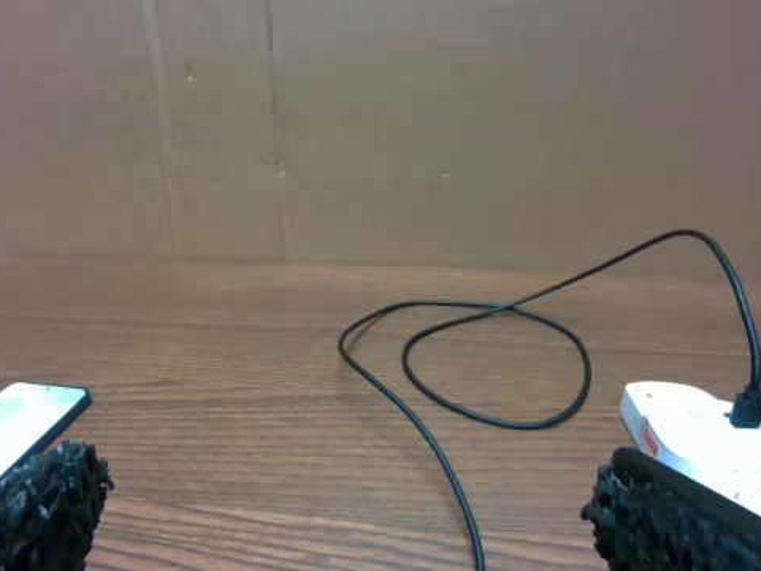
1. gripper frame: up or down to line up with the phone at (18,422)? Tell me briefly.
Shift down.
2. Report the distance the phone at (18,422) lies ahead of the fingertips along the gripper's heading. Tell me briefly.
Roughly 0.222 m.
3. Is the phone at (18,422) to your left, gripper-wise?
Yes.
